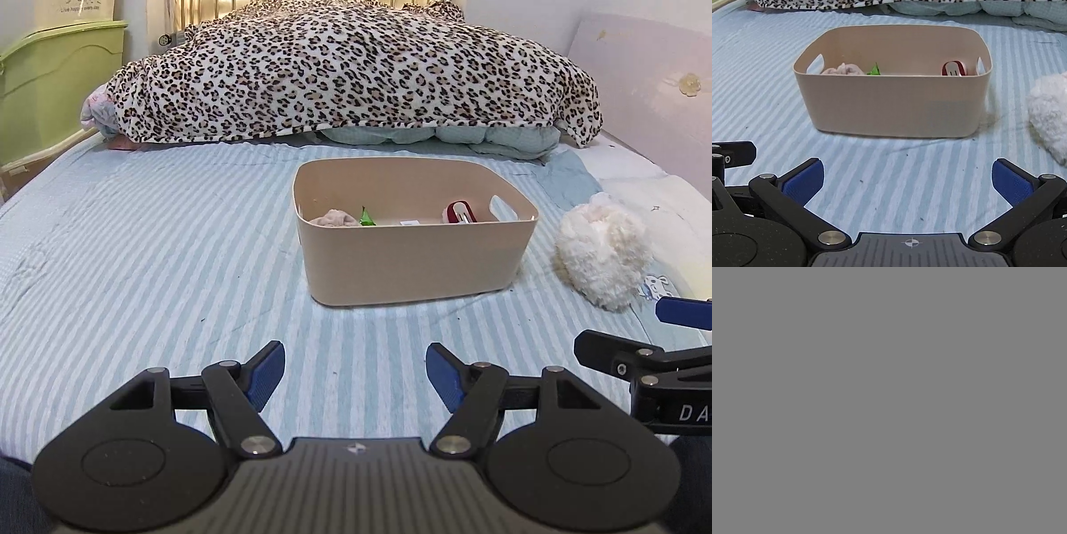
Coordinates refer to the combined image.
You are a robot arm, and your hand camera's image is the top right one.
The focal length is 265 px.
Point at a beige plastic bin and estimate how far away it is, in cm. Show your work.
Pixel: (894, 104)
Edge pixels: (796, 79), (989, 83)
Size in the image = √((989 − 796)² + (83 − 79)²) = 193 px
Real size ≈ 27.3 cm
Depth = focal length × real size / size in the image = 265 × 27.3 / 193 = 37.5 cm
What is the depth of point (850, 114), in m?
0.382
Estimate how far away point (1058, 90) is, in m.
0.345
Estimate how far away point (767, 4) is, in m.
0.909
